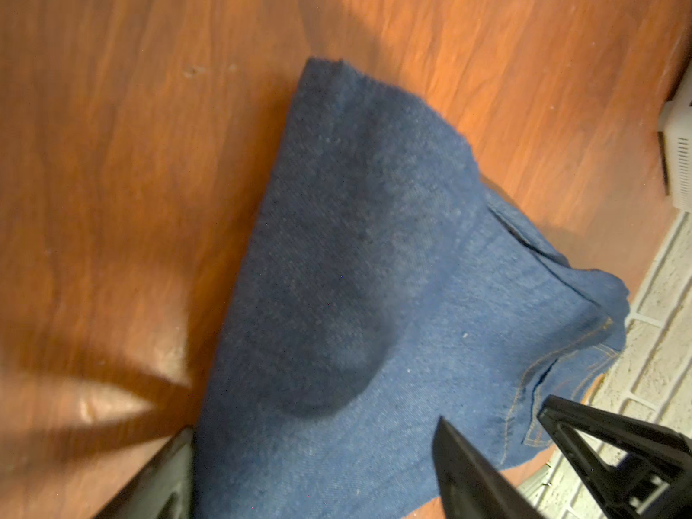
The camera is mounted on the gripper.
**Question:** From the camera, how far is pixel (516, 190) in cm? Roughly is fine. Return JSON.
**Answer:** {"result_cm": 19}

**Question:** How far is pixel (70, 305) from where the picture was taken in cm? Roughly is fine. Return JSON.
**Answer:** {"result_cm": 6}

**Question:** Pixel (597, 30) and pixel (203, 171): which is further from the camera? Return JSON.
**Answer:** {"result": "pixel (597, 30)"}

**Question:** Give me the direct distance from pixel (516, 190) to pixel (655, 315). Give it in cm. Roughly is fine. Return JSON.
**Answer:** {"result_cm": 76}

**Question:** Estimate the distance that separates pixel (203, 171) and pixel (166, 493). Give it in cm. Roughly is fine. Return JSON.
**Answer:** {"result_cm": 8}

